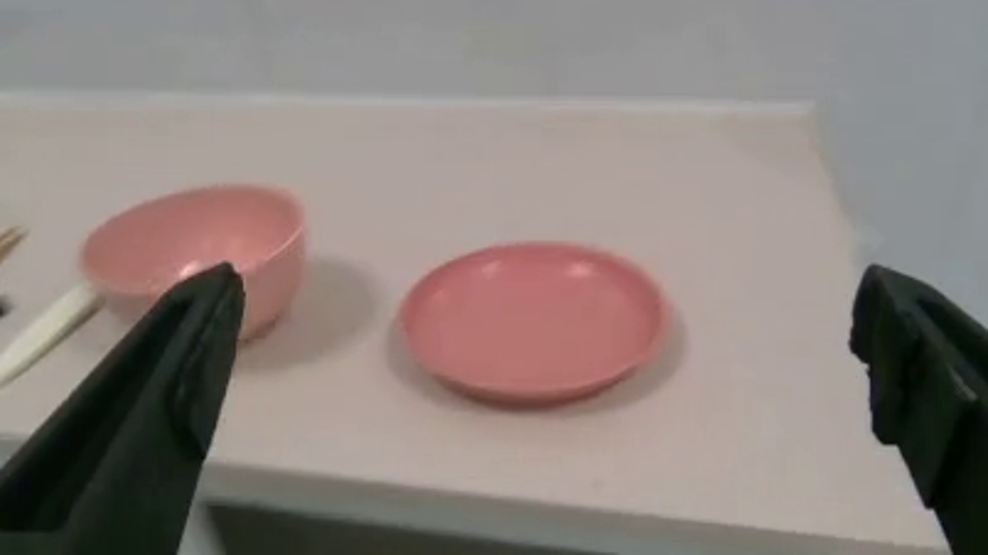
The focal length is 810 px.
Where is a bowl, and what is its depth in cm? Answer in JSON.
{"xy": [197, 227], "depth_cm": 57.6}
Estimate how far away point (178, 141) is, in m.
0.859
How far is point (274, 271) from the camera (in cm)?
49.1
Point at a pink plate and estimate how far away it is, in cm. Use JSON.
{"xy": [537, 313], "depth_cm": 54.7}
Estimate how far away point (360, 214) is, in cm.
68.2
